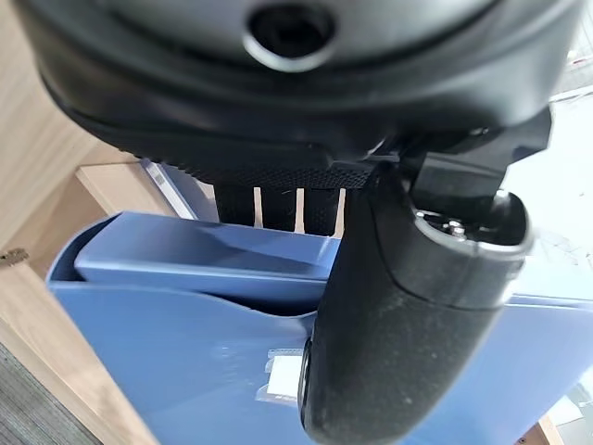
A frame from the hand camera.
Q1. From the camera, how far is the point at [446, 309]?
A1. 6.0 centimeters

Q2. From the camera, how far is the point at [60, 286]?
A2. 9.2 centimeters

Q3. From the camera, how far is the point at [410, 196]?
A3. 6.1 centimeters

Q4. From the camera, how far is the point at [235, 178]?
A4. 8.7 centimeters

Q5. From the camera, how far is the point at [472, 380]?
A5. 14.9 centimeters

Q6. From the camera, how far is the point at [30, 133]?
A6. 31.6 centimeters

